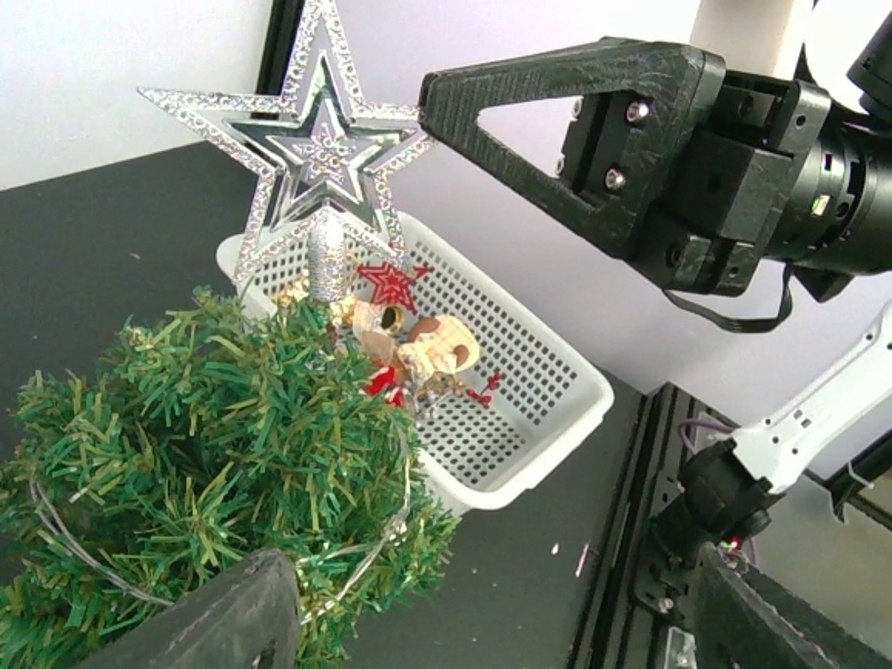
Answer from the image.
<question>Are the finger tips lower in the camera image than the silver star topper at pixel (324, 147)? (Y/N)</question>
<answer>Y.</answer>
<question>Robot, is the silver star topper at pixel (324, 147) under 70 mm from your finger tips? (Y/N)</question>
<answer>N.</answer>
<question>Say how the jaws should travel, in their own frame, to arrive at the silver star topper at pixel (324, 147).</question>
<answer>53 mm left, 55 mm up and 116 mm forward.</answer>
